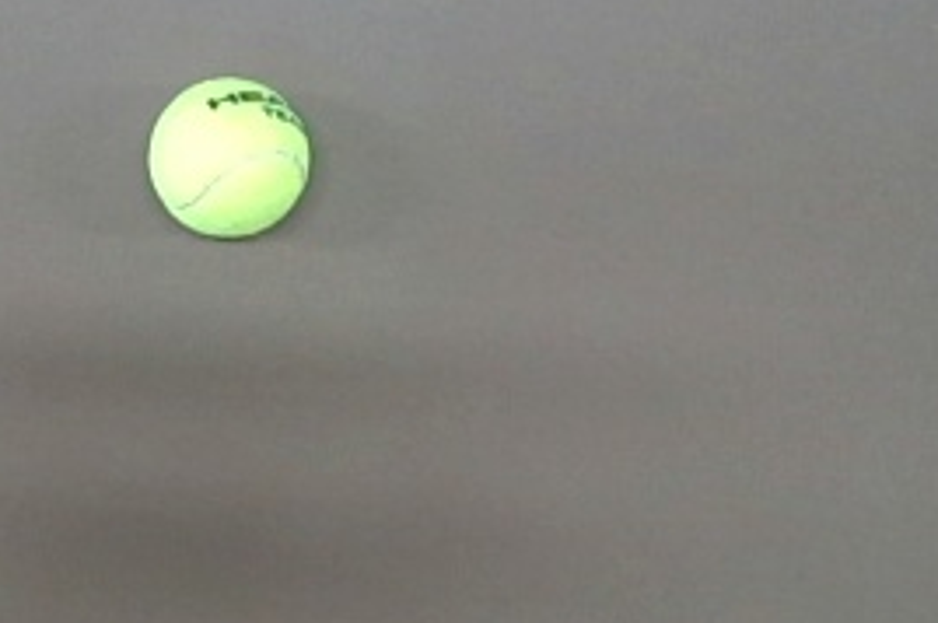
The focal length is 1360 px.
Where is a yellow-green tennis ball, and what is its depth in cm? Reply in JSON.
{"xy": [225, 159], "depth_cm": 53.8}
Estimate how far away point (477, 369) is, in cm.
61.2
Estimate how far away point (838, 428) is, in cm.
61.6
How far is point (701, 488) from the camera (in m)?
0.621
